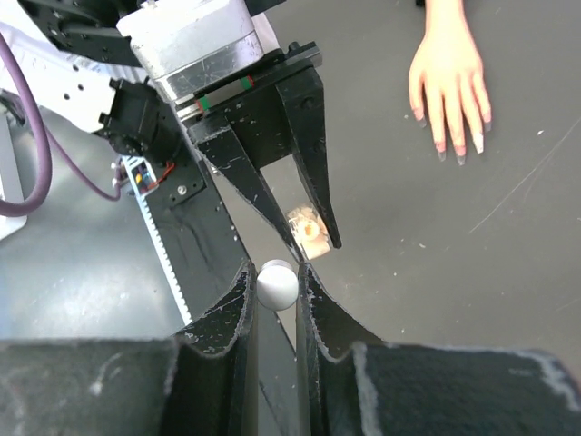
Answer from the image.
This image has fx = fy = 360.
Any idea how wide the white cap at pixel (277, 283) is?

Roughly 1.4 centimeters

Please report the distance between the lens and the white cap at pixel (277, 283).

Roughly 12.1 centimeters

